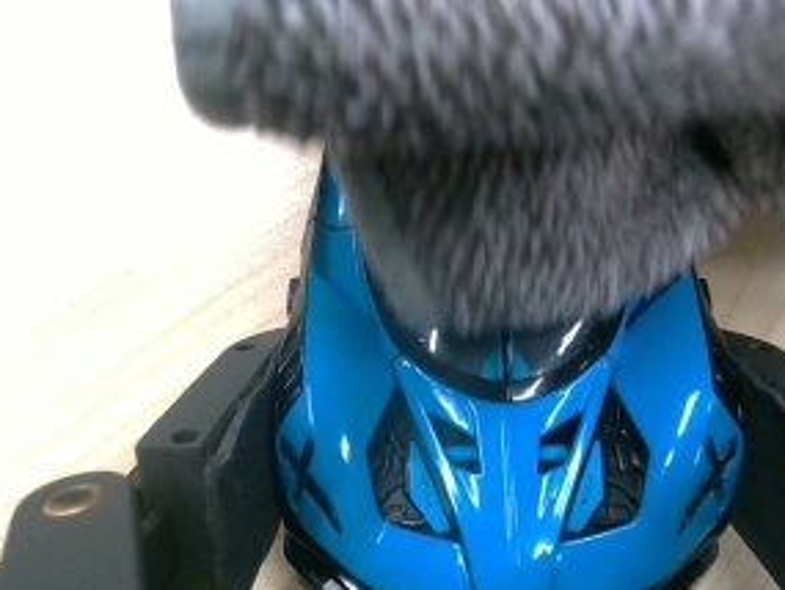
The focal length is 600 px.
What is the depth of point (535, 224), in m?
0.069
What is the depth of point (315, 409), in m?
0.073
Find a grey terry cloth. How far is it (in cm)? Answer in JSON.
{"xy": [560, 133], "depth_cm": 6.5}
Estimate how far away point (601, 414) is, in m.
0.070
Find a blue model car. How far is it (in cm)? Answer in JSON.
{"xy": [508, 461], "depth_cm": 6.8}
